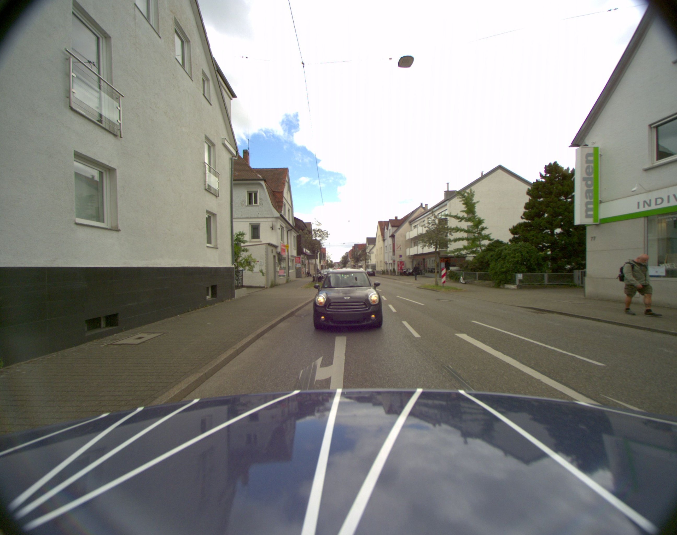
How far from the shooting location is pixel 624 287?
6.82 metres

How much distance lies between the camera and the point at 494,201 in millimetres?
27261

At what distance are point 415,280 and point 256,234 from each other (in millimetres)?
17693

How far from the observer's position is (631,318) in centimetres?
688

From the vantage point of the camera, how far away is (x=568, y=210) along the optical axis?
14.1m

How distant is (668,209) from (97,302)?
15951 mm

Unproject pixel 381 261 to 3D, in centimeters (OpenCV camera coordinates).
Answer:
(967, -201, 5496)

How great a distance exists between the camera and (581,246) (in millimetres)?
14195

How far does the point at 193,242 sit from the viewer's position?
8375 mm

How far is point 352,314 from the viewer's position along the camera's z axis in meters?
5.61

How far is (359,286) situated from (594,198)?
33.6ft

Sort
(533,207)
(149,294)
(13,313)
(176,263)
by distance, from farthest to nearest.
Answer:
1. (533,207)
2. (176,263)
3. (149,294)
4. (13,313)

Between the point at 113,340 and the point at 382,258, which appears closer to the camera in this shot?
the point at 113,340

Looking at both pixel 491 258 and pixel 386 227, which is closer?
pixel 491 258

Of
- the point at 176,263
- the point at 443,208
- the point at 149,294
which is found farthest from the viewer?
the point at 443,208

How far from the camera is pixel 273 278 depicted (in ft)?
64.2

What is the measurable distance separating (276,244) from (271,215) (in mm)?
2490

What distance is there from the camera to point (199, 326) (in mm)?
6631

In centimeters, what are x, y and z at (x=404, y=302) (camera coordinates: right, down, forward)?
(309, 151, 1132)

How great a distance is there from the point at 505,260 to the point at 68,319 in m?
19.1

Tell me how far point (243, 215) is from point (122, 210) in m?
15.6

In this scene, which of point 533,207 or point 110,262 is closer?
point 110,262

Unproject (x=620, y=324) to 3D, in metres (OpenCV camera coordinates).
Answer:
(7.64, 1.48, 6.47)
